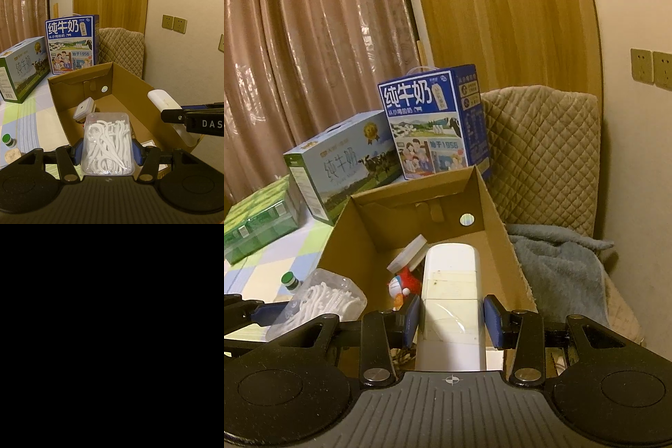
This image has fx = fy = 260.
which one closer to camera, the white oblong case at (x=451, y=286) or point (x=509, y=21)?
the white oblong case at (x=451, y=286)

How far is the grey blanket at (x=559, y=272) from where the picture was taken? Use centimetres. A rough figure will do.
approximately 63 cm

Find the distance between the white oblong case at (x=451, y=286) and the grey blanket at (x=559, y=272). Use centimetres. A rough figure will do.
approximately 58 cm

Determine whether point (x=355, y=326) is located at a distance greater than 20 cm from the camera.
no

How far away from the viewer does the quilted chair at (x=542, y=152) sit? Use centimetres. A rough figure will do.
approximately 66 cm

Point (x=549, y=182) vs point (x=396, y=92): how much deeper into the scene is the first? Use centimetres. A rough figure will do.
approximately 16 cm

